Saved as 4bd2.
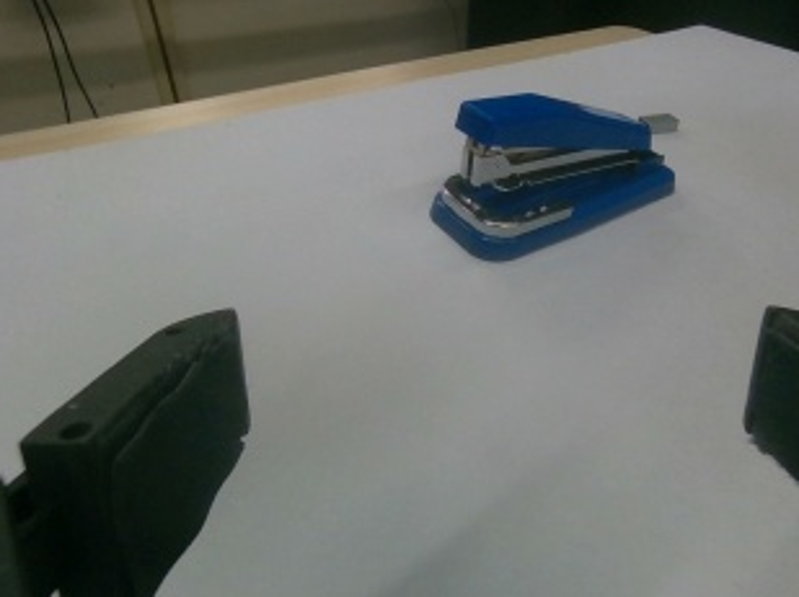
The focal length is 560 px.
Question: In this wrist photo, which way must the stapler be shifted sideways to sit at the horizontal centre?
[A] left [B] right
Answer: A

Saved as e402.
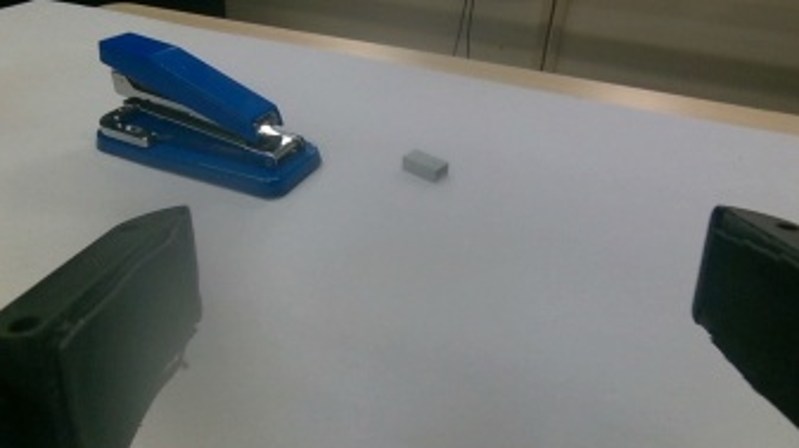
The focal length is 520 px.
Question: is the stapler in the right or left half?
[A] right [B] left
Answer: B

